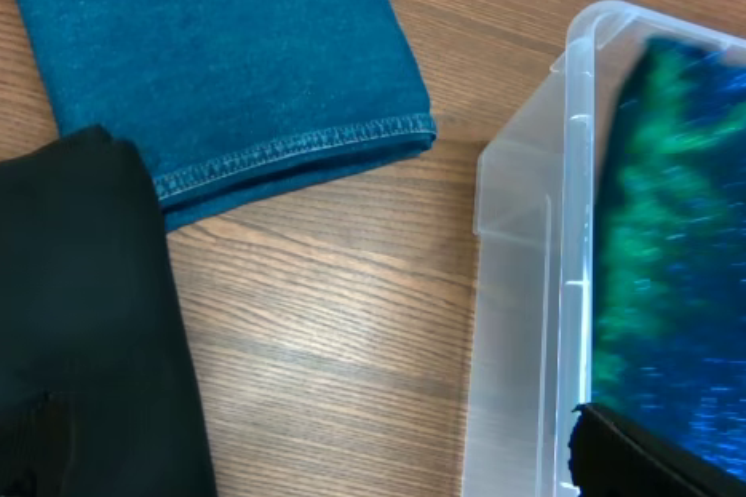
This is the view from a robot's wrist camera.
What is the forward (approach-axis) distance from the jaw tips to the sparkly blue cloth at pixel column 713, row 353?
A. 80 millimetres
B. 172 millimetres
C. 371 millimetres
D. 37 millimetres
B.
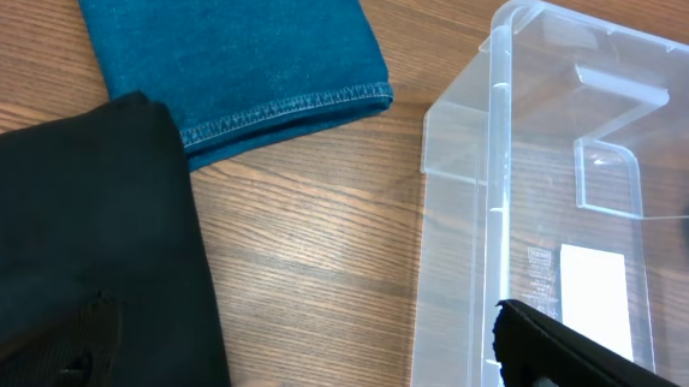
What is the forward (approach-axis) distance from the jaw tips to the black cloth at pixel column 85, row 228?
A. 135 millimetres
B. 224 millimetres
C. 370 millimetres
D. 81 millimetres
A.
